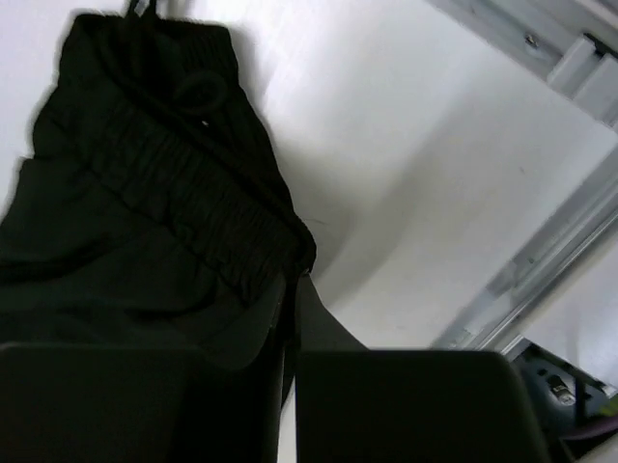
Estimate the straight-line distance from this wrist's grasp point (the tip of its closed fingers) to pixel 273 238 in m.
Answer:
0.063

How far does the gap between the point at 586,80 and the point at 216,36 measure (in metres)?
0.202

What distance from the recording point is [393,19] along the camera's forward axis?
0.190 meters

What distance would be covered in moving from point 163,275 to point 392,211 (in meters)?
0.139

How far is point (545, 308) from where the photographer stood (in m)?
0.245

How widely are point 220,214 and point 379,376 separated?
7.20 inches

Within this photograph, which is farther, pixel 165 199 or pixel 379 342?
pixel 379 342

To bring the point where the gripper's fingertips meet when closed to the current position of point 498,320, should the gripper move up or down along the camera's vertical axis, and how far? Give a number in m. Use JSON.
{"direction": "down", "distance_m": 0.042}

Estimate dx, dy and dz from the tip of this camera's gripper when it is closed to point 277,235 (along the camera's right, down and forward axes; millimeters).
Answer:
(-11, -17, 59)

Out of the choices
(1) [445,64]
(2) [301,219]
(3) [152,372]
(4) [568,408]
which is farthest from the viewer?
(4) [568,408]

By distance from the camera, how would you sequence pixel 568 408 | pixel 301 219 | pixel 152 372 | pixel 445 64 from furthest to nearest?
pixel 568 408 → pixel 301 219 → pixel 445 64 → pixel 152 372

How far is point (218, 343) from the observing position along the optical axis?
79mm

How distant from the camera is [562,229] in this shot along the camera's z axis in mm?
239

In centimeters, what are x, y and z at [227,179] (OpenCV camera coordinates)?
(-4.4, -3.1, 20.4)

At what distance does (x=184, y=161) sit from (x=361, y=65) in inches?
4.19

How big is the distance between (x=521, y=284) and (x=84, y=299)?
0.918ft

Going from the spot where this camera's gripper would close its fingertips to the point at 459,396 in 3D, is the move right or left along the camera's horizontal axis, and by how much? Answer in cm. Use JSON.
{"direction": "right", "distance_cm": 1.9}

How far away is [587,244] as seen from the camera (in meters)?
0.236

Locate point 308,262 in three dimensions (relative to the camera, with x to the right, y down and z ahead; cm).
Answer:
(0.0, 1.4, 21.6)

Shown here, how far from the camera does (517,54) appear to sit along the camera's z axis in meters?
0.200

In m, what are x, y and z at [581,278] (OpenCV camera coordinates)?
(0.170, 0.026, 0.233)

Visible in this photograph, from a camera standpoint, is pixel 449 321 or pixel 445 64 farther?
pixel 449 321

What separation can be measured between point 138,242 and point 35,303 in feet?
0.245

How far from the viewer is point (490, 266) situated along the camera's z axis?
0.239m

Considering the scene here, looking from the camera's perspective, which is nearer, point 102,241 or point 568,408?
point 102,241

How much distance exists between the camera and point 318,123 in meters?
0.213

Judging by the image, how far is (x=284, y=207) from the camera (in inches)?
8.22
